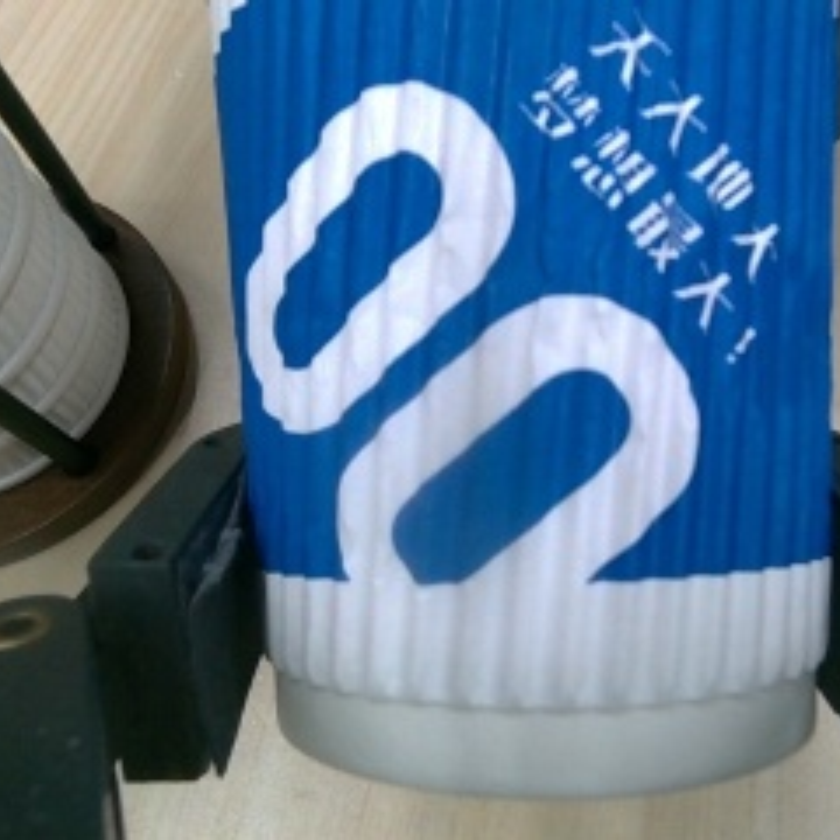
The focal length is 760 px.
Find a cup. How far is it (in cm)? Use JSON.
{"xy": [530, 173], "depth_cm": 5.3}
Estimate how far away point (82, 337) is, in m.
0.171
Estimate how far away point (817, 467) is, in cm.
6.3
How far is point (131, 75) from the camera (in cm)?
24.9
